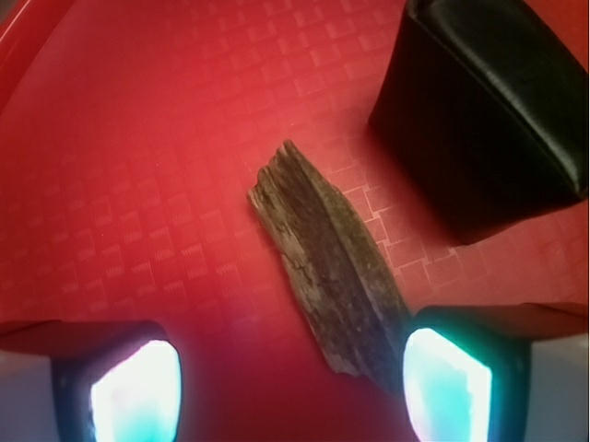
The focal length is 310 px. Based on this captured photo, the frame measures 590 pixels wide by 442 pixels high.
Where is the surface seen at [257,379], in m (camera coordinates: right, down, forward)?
(-0.006, 0.044, 0.084)

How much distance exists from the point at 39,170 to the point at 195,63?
66mm

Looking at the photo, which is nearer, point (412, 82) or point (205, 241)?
point (412, 82)

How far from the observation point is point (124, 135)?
0.325ft

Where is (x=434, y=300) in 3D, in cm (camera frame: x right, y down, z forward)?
(4.3, 2.1, 8.4)

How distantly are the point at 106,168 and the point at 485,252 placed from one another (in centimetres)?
12.0

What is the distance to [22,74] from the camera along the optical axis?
107mm

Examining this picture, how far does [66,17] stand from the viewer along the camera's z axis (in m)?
0.110

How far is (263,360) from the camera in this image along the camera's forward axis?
85mm

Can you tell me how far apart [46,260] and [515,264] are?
0.144 m

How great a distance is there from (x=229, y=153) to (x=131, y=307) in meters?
0.056

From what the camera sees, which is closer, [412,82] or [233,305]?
[412,82]

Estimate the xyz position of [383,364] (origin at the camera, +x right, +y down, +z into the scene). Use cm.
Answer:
(2.6, 3.5, 7.6)

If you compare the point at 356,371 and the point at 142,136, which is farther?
the point at 142,136

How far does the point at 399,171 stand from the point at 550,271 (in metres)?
0.053

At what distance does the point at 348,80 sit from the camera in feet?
0.314

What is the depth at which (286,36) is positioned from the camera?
0.328 feet

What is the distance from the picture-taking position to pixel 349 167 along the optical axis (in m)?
0.091

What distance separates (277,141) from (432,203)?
50mm

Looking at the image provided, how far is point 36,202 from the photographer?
9.8 centimetres

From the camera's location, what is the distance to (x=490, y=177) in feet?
0.196
